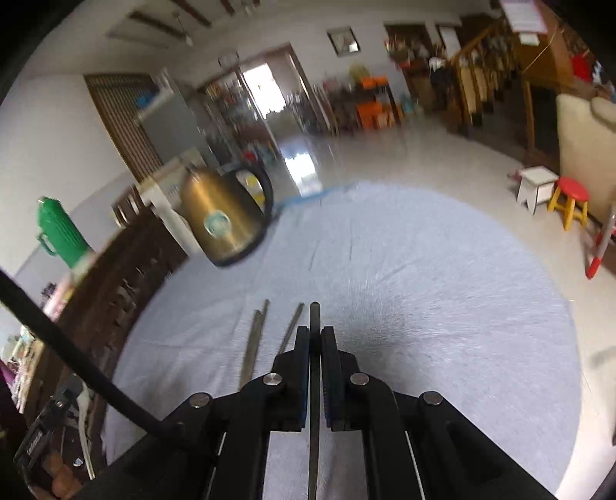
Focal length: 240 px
**Question:** Estimate depth: the single dark chopstick located at [314, 319]. (in inches) Use a full sentence.
**Answer:** The camera depth at the single dark chopstick located at [314, 319] is 5.5 in.

**Question:** Estimate depth: the spot at pixel [308, 69]. (in inches) Use a full sentence.
**Answer:** The camera depth at the spot at pixel [308, 69] is 117.8 in.

**Question:** Estimate depth: the round table located at [462, 289]. (in inches) Use a full sentence.
**Answer:** The camera depth at the round table located at [462, 289] is 10.2 in.

**Question:** Estimate depth: the spot at pixel [358, 174]. (in inches) Use a full sentence.
**Answer:** The camera depth at the spot at pixel [358, 174] is 83.4 in.

**Question:** Estimate depth: the spot at pixel [195, 187]. (in inches) Use a full sentence.
**Answer:** The camera depth at the spot at pixel [195, 187] is 16.8 in.

**Question:** Estimate depth: the spot at pixel [506, 222]. (in inches) Use a full sentence.
**Answer:** The camera depth at the spot at pixel [506, 222] is 40.1 in.

**Question:** Tell me how far into the scene the spot at pixel [178, 272] sits, measured from the camera. (in inches) Use a full sentence.
**Answer:** The distance between the camera and the spot at pixel [178, 272] comes out to 24.3 in.

